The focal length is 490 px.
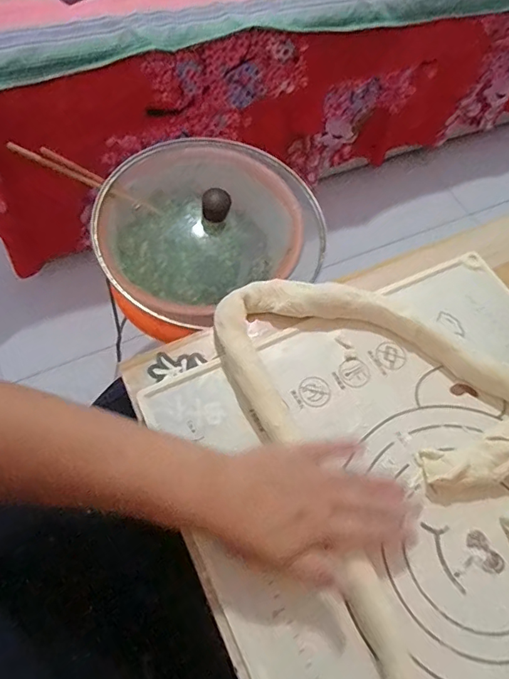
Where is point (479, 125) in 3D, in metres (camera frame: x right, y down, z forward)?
(0.622, -0.592, 1.328)

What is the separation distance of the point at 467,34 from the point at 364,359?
95.4cm

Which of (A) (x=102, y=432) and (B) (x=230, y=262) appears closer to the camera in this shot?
(A) (x=102, y=432)

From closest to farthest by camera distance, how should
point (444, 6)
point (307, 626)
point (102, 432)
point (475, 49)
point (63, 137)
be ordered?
point (102, 432)
point (307, 626)
point (63, 137)
point (444, 6)
point (475, 49)

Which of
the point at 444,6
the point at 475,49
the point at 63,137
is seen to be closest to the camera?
the point at 63,137

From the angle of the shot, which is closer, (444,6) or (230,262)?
(230,262)

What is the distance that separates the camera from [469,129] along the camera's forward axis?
134.2 cm

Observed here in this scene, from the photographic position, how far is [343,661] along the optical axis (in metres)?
0.363

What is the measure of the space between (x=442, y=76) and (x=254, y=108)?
48.5 centimetres

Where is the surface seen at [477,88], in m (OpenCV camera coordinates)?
(0.571, -0.641, 1.225)

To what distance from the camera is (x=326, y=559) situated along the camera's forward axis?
359 mm

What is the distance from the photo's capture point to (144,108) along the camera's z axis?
85.1 cm

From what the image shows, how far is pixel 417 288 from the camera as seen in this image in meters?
0.526

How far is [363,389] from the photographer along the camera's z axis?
0.464 meters

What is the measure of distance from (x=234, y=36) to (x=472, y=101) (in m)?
0.765

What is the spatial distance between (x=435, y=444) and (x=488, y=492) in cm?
5.5

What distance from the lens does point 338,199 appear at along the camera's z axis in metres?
1.265

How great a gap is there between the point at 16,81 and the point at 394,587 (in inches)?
32.37

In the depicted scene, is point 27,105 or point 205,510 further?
point 27,105

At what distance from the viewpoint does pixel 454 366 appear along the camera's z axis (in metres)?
0.475

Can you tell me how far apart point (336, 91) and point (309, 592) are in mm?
958

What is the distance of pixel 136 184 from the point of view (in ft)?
2.418

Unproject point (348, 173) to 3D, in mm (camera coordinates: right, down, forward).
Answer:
(253, -444, 1292)
